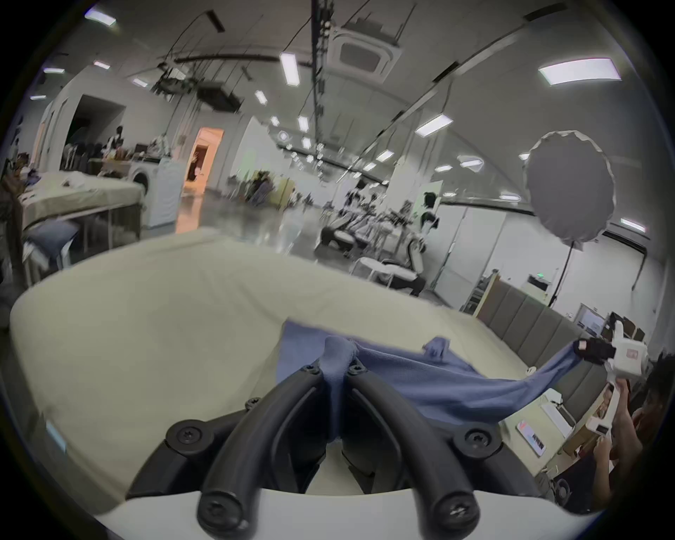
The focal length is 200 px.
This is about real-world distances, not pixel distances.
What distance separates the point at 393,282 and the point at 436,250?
5.866 ft

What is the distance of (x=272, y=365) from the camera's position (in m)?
0.34

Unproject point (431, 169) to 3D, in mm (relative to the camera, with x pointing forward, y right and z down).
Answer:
(5558, 3090, -3340)

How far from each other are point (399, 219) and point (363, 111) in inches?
255.24

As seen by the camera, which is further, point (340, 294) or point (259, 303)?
point (340, 294)

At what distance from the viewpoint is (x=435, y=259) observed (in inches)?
147.80

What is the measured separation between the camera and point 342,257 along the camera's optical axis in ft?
12.13

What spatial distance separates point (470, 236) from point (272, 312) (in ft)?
11.41

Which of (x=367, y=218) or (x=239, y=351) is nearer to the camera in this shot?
(x=239, y=351)

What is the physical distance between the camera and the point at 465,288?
2.72m

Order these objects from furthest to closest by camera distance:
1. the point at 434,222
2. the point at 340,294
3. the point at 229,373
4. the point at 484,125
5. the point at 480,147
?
the point at 480,147 > the point at 484,125 > the point at 434,222 > the point at 340,294 > the point at 229,373

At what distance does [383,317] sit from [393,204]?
591.3 centimetres

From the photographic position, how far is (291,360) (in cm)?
37.3

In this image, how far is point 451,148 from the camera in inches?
243.13

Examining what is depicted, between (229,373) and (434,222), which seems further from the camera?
(434,222)

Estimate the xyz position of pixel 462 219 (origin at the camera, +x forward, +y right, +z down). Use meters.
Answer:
(3.187, 2.334, -0.966)

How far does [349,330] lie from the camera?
1.867 ft

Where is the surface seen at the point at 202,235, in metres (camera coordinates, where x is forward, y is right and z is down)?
(0.850, -0.681, -0.181)

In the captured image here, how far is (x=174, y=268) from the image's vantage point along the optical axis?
0.49m

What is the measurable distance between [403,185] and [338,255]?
12.388ft

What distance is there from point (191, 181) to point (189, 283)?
26.486 ft

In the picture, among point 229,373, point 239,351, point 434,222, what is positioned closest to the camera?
point 229,373

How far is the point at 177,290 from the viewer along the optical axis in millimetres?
413
